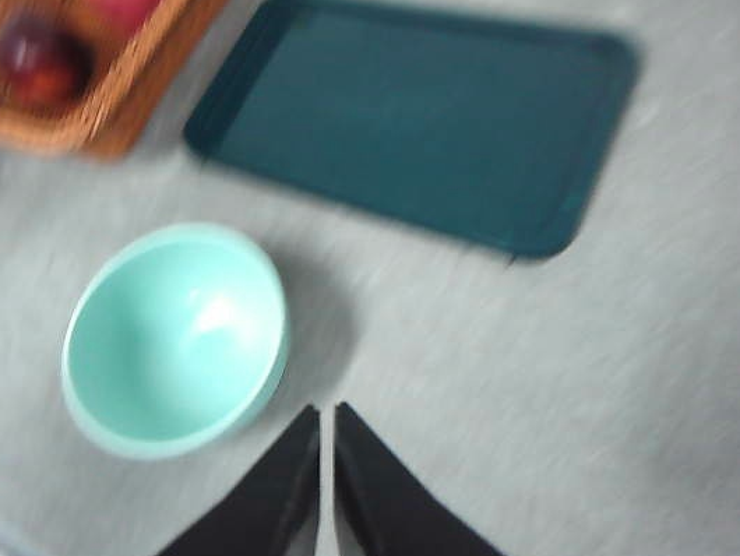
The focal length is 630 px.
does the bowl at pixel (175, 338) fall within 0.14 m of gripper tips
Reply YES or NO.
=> NO
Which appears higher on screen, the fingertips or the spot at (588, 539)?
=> the fingertips
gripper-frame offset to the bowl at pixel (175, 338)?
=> 0.090 m to the left; 0.101 m down; 0.234 m forward
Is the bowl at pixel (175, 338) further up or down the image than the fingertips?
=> up
